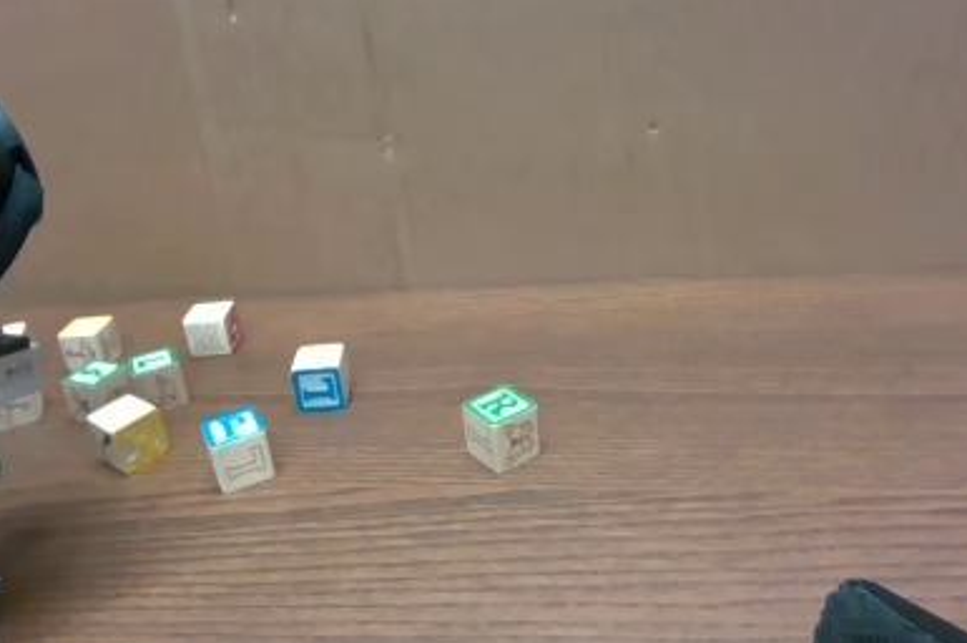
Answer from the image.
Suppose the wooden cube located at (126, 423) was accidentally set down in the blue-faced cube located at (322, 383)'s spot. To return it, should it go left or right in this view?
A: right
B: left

B

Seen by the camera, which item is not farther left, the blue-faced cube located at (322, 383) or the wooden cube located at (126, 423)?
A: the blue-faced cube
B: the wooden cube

A

